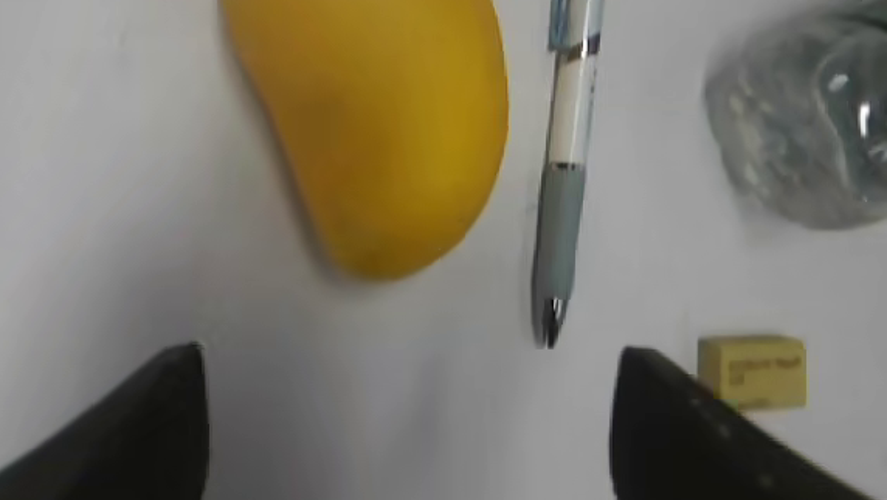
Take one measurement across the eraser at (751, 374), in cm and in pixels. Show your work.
Real size ≈ 2.3 cm
Endpoints: (750, 334), (753, 409)
Size in the image = √((753 - 750)² + (409 - 334)²) = 75 px
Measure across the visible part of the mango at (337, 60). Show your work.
Real size ≈ 6.2 cm
Endpoints: (252, 83), (496, 19)
Size in the image = √((496 - 252)² + (83 - 19)²) = 252 px
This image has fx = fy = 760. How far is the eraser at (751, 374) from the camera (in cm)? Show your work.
Depth = focal length · real size / size in the image = 760 · 2.3 / 75 = 23.3 cm
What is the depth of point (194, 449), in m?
0.113
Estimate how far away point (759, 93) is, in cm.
22.8
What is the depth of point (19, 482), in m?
0.080
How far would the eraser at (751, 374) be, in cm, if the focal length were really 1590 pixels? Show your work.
Depth = focal length · real size / size in the image = 1590 · 2.3 / 75 = 48.8 cm
